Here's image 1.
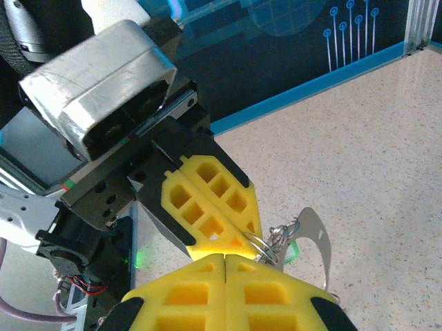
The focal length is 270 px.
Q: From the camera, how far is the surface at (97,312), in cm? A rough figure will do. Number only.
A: 41
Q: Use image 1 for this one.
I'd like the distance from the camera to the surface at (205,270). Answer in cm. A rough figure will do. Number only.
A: 8
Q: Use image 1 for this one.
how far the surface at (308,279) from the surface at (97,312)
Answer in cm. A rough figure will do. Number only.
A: 32
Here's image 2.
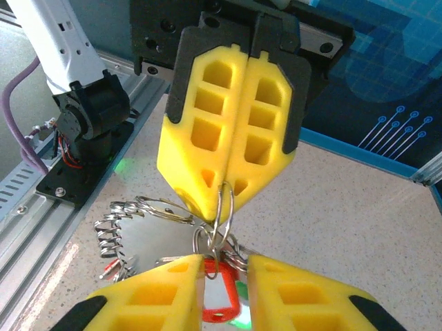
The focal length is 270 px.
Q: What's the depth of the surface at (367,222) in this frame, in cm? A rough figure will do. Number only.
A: 54
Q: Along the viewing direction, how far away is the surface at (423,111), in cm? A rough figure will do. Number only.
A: 62
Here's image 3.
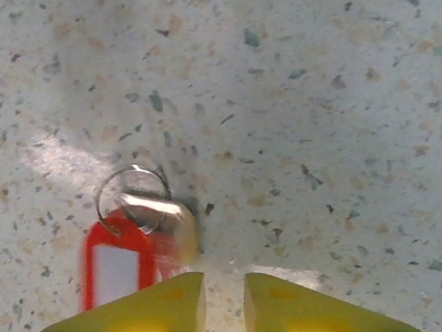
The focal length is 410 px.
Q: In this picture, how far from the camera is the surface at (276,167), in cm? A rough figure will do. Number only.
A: 10
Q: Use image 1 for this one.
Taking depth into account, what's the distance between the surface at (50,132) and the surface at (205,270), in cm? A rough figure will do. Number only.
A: 66
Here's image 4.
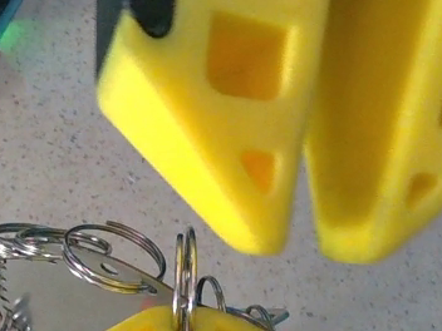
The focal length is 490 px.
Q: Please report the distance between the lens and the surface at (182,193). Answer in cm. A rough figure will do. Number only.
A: 7
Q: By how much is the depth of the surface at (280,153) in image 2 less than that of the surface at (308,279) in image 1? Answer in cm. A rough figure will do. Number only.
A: 25
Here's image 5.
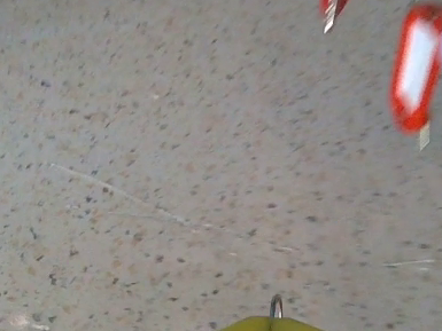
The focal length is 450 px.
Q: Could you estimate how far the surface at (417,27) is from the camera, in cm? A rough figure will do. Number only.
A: 14
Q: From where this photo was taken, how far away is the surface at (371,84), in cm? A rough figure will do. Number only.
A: 23
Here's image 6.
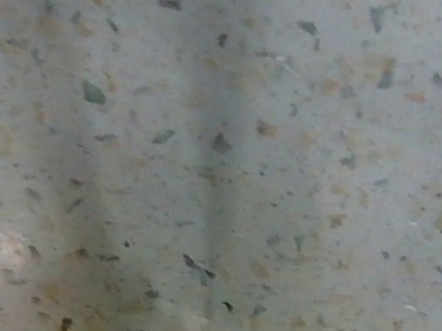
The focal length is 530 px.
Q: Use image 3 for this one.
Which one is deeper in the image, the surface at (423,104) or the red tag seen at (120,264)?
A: red tag seen at (120,264)
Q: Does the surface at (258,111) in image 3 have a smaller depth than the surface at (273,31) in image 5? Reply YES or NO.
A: YES
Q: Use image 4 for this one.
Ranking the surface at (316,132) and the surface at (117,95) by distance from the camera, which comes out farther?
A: surface at (316,132)
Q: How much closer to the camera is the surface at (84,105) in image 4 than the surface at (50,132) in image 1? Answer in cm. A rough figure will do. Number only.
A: 21
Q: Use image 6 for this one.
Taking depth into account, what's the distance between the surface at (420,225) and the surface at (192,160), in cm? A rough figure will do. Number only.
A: 4
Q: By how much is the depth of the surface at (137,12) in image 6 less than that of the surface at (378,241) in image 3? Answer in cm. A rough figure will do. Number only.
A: 2
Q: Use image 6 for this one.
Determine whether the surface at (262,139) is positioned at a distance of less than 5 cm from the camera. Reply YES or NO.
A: NO
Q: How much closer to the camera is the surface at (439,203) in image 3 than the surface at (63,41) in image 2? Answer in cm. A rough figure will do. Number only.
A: 22
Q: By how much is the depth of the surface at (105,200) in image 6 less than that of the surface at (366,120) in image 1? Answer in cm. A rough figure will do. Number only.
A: 42
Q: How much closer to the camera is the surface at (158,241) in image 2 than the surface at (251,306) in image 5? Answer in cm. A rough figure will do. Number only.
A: 6
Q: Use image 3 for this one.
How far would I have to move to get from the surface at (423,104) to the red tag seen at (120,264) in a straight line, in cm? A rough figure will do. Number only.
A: 9
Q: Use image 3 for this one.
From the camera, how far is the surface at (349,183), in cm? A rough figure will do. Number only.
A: 9
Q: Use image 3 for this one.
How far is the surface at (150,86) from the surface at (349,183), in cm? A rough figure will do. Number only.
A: 5
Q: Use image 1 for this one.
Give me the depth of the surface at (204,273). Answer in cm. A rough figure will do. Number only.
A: 8
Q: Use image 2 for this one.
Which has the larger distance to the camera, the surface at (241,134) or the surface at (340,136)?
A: surface at (340,136)
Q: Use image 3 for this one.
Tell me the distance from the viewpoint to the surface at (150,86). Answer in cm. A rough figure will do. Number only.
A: 9
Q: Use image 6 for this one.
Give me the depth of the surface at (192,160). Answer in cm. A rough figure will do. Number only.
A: 8
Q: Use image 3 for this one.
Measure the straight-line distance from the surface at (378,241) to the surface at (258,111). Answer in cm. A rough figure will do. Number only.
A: 4
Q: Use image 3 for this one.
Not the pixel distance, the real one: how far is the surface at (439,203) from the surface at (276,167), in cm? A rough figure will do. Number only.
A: 4
